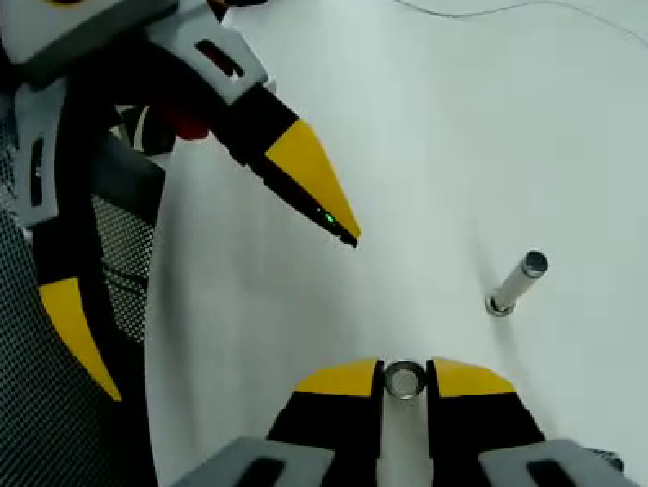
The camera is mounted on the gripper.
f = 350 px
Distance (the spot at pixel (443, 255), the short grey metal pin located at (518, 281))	6.4cm
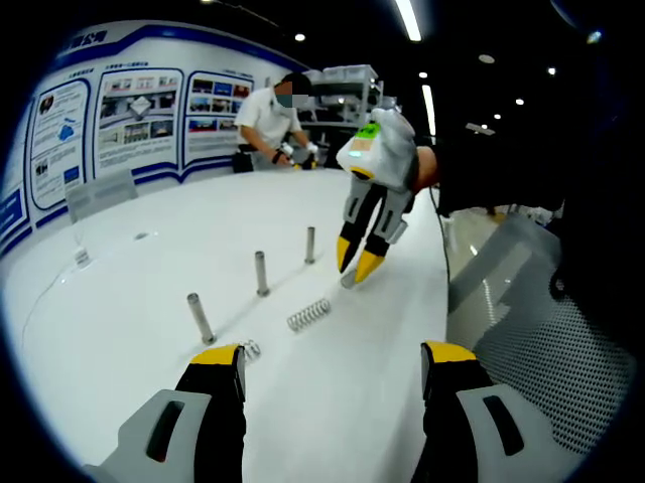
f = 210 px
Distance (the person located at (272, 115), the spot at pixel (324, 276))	133.6cm
